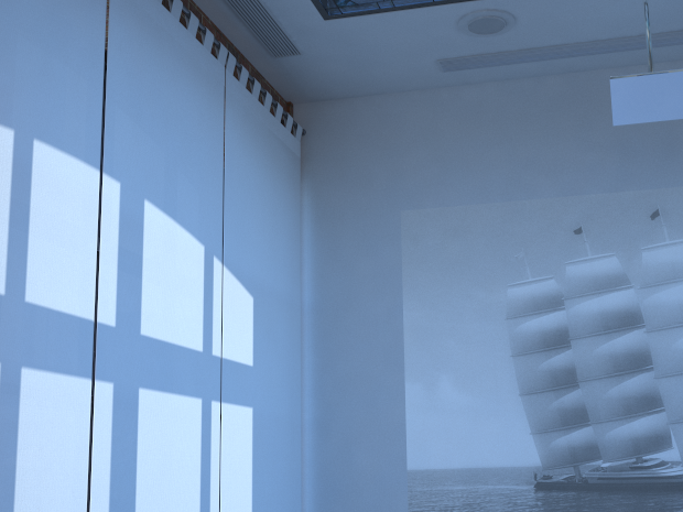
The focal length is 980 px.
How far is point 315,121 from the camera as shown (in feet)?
23.8

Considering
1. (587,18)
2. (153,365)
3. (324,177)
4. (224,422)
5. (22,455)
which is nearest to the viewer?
(22,455)

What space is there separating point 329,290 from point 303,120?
1.31 meters

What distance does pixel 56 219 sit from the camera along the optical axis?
4.03 m

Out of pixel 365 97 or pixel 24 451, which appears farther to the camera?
pixel 365 97

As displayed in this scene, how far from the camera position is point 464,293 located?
6649mm

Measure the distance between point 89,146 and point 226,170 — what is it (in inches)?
59.8

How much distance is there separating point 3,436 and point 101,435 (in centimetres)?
68

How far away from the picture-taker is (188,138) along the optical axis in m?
5.32

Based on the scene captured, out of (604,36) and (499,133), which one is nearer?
(604,36)

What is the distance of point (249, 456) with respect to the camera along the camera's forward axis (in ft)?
18.9

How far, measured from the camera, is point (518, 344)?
6468 mm

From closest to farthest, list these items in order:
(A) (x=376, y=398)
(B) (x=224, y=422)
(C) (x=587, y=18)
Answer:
(B) (x=224, y=422) → (C) (x=587, y=18) → (A) (x=376, y=398)

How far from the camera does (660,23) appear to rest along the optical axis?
6038 millimetres

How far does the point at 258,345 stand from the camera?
6.05 meters

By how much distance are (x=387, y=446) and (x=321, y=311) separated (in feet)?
3.49

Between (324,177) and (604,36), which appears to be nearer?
(604,36)

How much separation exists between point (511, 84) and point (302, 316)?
2214 mm

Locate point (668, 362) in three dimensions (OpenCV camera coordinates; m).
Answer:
(2.11, 0.69, 6.17)

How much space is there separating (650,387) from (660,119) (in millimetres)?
1870

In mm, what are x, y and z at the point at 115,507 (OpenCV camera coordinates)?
(-979, 1090, 4272)

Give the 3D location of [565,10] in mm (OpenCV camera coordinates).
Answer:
(1356, -1485, 5872)

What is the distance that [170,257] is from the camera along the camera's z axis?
498 cm
